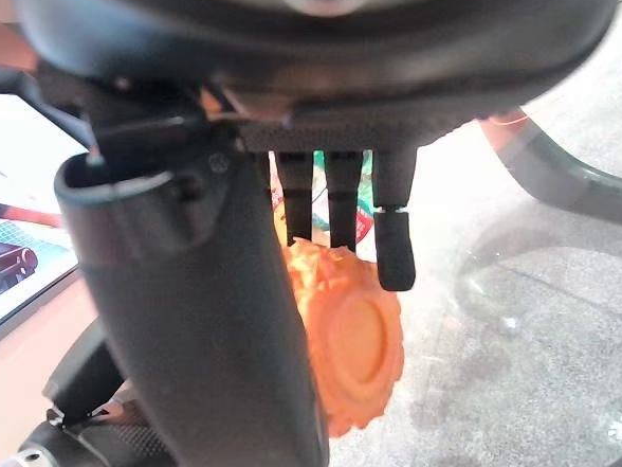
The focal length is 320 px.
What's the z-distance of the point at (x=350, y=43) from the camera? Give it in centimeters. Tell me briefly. Measured from the camera, the point at (x=350, y=43) is 4.6 centimeters away.
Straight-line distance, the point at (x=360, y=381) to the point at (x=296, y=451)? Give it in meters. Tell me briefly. The distance separating the point at (x=360, y=381) and the point at (x=296, y=451) is roughly 0.052 meters.
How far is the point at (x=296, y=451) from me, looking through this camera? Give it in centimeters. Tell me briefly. The depth of the point at (x=296, y=451) is 7.5 centimeters.
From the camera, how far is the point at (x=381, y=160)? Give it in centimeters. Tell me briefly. From the viewpoint of this photo, the point at (x=381, y=160) is 11.7 centimeters away.
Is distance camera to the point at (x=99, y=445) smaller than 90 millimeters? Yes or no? no
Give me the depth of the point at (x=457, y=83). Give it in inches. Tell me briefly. The distance from the camera to the point at (x=457, y=83) is 2.0 inches.
